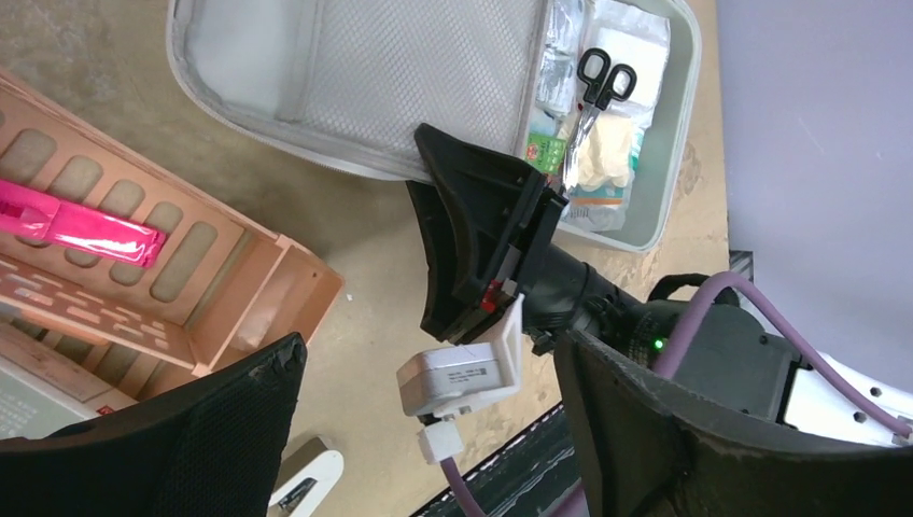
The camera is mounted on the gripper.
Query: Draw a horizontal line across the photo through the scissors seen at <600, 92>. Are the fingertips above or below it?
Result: below
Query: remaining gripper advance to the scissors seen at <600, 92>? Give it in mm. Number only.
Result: 345
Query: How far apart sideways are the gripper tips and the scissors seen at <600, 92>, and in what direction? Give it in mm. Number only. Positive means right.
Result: 141
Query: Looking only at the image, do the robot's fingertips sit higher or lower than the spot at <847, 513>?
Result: higher
